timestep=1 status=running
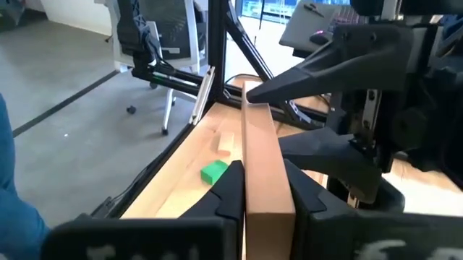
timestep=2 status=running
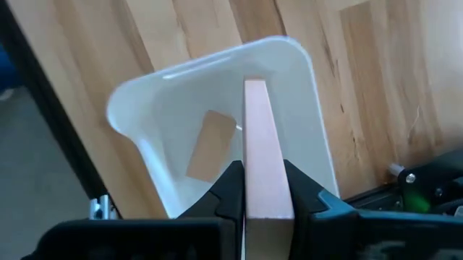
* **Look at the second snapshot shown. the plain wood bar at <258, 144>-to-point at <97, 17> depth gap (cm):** 11
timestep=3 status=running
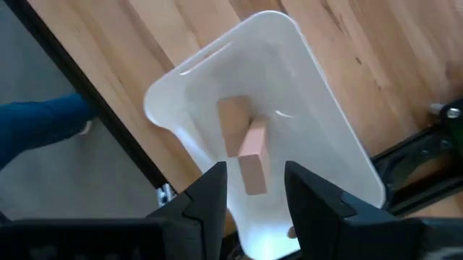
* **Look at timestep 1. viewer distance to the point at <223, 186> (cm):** 8
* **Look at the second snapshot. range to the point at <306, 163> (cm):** 26
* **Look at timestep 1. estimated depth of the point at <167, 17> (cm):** 131
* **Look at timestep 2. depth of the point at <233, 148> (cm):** 25
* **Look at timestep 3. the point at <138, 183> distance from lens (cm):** 127
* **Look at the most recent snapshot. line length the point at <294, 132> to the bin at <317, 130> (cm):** 3
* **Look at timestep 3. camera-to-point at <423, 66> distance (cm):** 25
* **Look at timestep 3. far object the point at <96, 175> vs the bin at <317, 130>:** point at <96, 175>
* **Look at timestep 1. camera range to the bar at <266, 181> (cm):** 8
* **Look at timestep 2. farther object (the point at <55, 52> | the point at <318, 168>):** point at <318, 168>
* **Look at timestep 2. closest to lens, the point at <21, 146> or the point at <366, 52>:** point at <366, 52>
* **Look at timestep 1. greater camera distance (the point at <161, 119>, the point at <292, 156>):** point at <161, 119>
